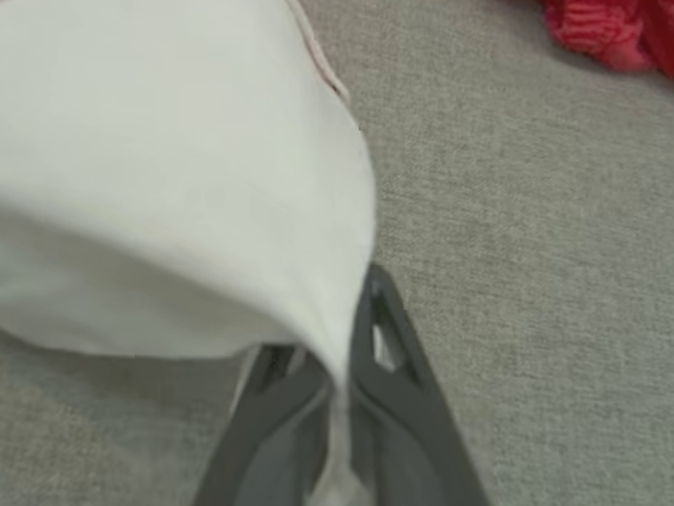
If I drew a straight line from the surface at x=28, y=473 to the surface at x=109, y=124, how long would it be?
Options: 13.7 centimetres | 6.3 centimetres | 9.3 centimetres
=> 6.3 centimetres
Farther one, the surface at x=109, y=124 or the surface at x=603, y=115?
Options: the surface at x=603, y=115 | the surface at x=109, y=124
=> the surface at x=603, y=115
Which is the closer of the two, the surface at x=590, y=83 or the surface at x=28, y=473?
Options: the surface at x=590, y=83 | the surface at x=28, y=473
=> the surface at x=28, y=473
